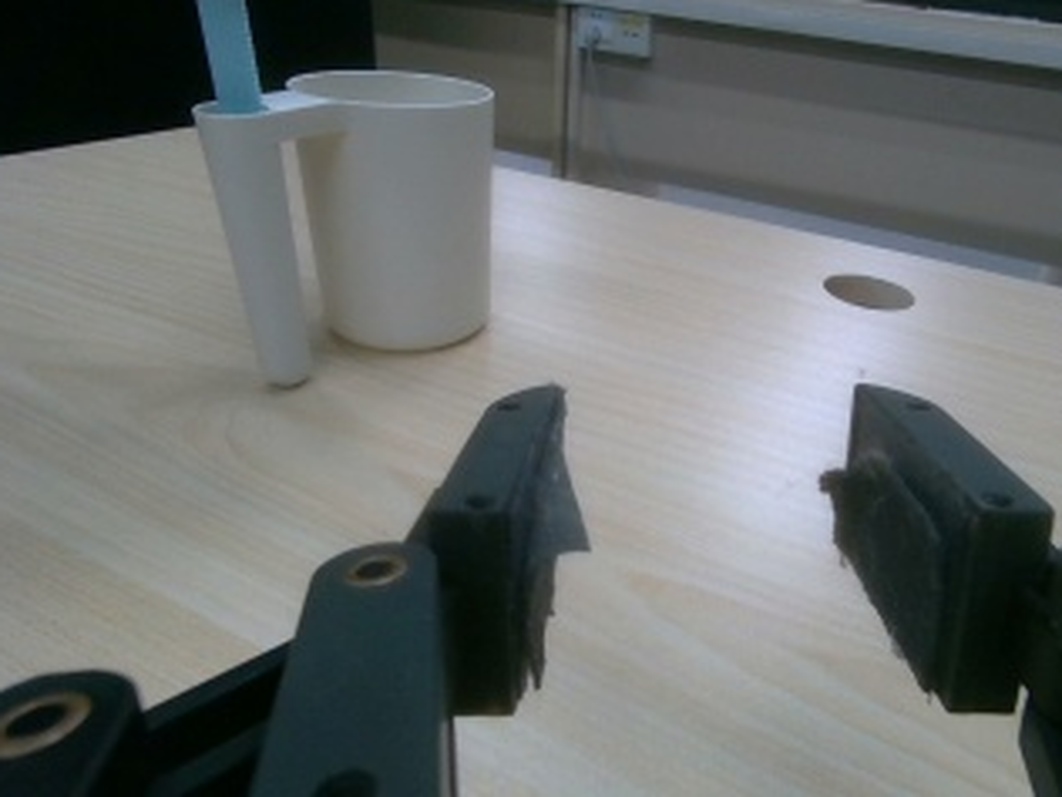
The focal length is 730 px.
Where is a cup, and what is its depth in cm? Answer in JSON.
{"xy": [388, 129], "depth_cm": 24.7}
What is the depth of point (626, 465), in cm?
24.7
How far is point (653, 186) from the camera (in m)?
1.729
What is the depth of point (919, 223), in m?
1.552
